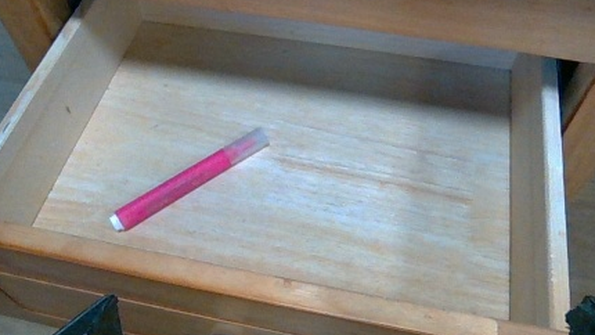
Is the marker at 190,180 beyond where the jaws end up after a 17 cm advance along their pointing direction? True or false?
True
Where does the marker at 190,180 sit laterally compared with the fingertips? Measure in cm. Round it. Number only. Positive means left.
+8
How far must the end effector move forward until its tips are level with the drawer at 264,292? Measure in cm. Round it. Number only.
12
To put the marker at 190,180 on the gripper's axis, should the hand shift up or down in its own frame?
down
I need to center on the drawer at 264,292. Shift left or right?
left
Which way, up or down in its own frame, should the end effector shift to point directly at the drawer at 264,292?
down
